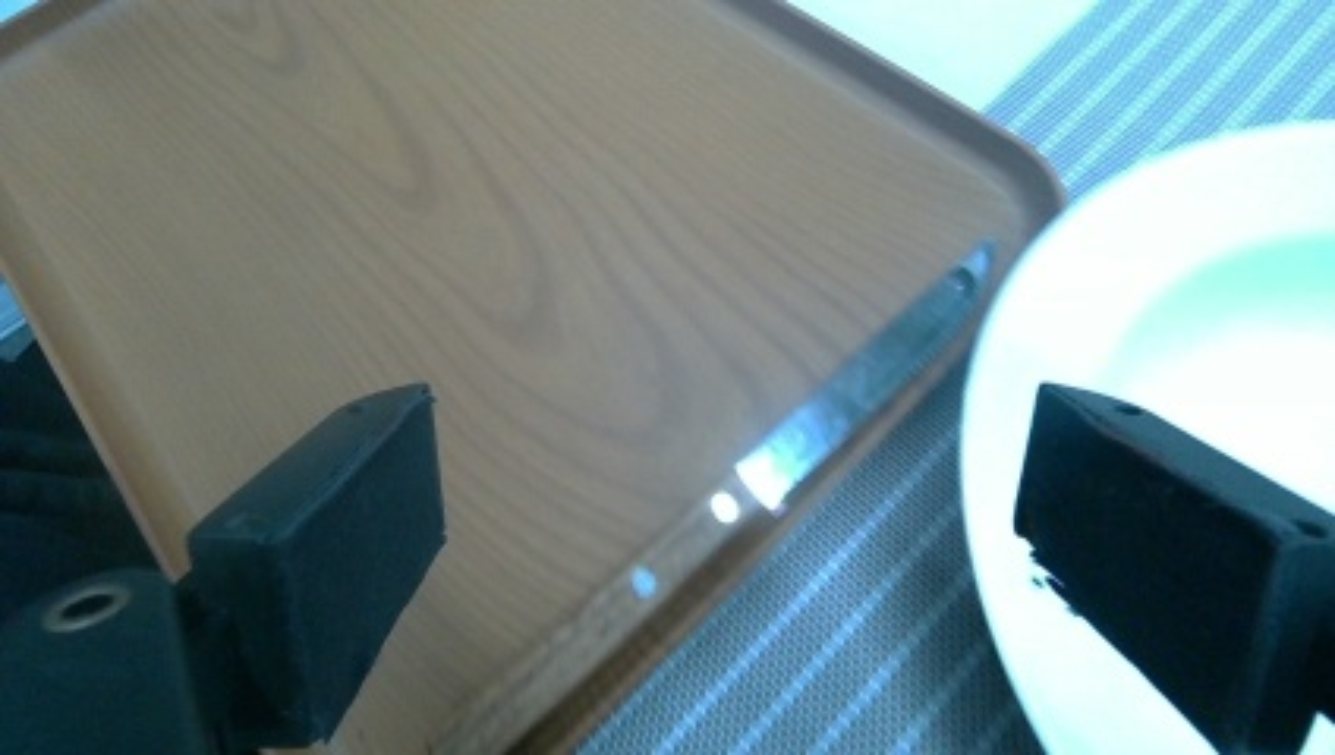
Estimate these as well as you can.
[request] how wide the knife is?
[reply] Approximately 0.6 inches.
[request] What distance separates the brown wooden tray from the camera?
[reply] The brown wooden tray sits about 9.1 inches away.
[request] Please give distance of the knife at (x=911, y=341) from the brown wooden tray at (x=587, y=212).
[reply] Best guess: 4.4 inches.
